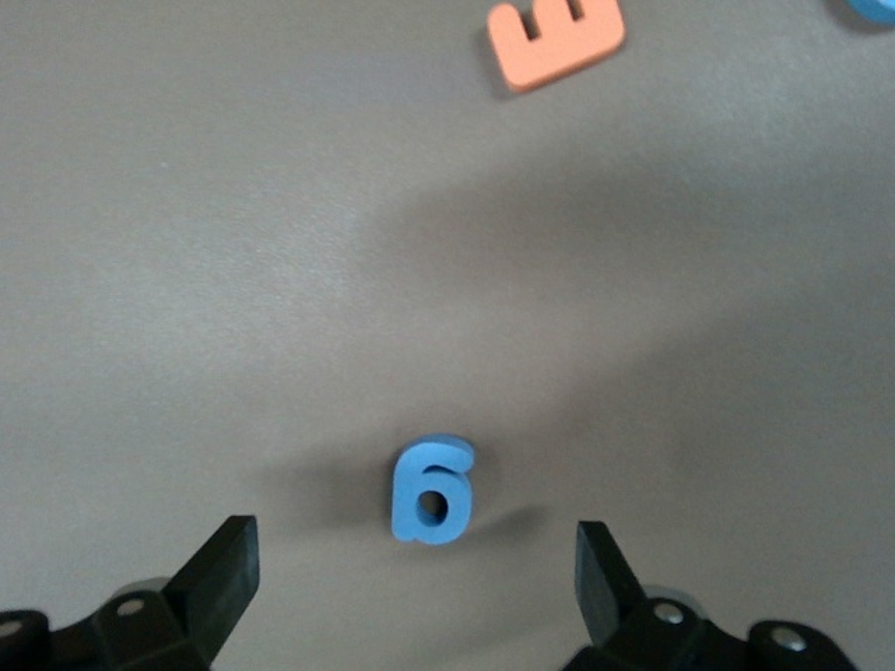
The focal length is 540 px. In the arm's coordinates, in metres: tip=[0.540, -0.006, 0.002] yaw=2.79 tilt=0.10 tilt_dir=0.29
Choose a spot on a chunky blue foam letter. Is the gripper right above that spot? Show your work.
Chunky blue foam letter: at (434, 464)
Where the gripper would land: (418, 545)
Gap right in the image ≈ 0.005 m
Gap up in the image ≈ 0.026 m
Image right, in the arm's axes = (cos(yaw), sin(yaw)) = (cos(2.79), sin(2.79)) = (-0.939, 0.344)
Image up, in the arm's axes = (-sin(yaw), cos(yaw)) = (-0.344, -0.939)
Move = gap right × image right + gap up × image up = 0.005 × (-0.939, 0.344) + 0.026 × (-0.344, -0.939) = (-0.014, -0.023) m
New position = tip + move = (0.540, -0.006) + (-0.014, -0.023) = (0.526, -0.029) m
Length of the move = √((-0.014)² + (-0.023)²) = 0.027 m
Lined up (within 0.02 m)? 0.027 ≥ 0.02, so no
